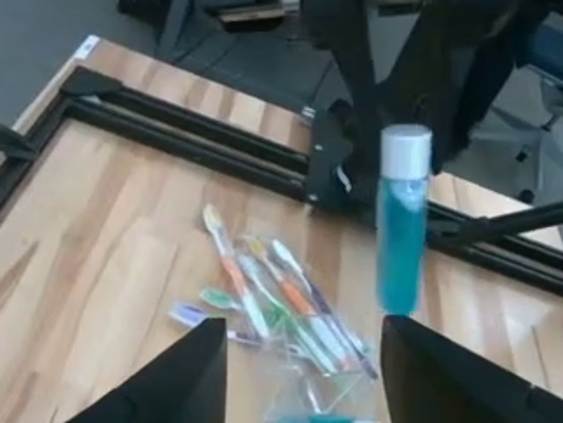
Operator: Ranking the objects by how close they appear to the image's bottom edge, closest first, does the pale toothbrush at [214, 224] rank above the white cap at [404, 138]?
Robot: yes
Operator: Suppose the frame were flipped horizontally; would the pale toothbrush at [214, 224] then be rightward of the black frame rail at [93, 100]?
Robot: no
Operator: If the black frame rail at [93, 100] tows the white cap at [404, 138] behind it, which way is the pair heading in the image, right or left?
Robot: left
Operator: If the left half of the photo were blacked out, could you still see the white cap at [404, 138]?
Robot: yes
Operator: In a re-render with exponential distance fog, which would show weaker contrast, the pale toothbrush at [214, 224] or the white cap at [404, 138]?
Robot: the pale toothbrush
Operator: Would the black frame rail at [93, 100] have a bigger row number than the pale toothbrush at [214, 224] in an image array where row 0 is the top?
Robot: no
